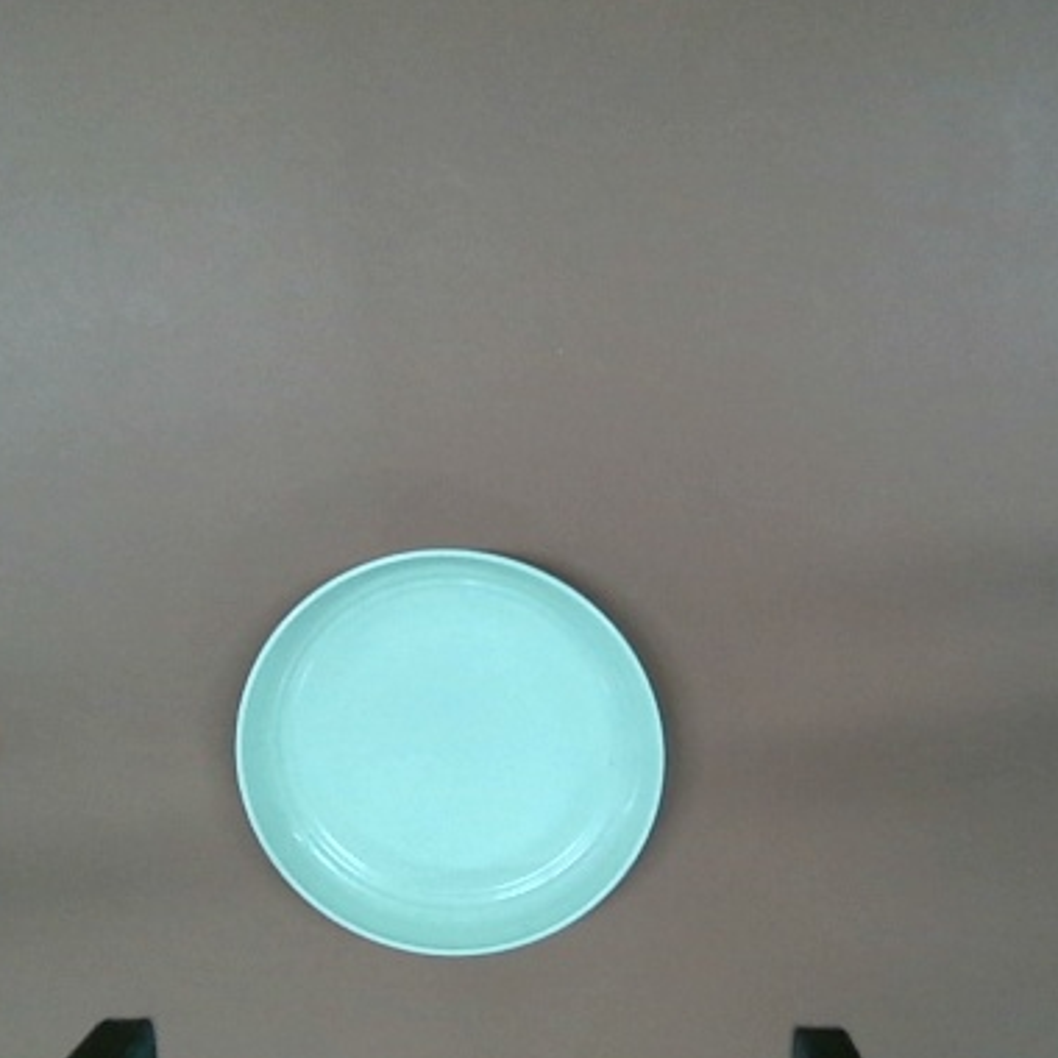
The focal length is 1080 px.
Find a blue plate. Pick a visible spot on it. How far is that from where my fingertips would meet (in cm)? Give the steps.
Where the fingertips would meet: at (484, 1050), depth ~ 16.4 cm
Blue plate: at (452, 739), depth ~ 52.0 cm
Ahead = object depth - fingertip depth = 52.0 - 16.4 = 35.6 cm
Right of the fingertips ~ -3.9 cm
Down from the fingertips ~ -2.1 cm
Total distance = sqrt(ahead**2 + right**2 + down**2) = sqrt(35.6**2 + (-3.9)**2 + (-2.1)**2) = 35.9 cm
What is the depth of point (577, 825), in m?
0.527
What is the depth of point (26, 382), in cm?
48.5
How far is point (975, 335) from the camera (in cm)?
47.2
